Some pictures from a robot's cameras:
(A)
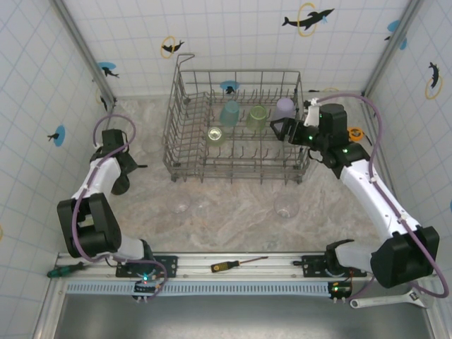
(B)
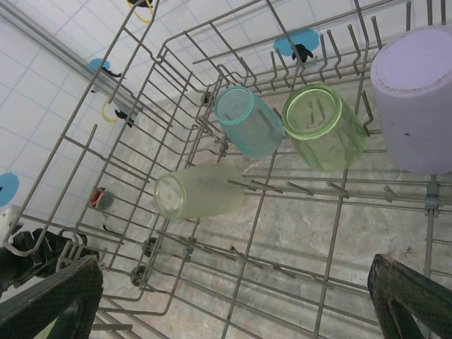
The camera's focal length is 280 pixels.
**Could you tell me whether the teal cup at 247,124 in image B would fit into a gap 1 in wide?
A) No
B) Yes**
A)

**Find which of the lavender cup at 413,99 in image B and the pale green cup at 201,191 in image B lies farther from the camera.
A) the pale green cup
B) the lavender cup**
A)

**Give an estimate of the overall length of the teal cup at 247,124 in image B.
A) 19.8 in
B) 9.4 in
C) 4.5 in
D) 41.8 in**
C)

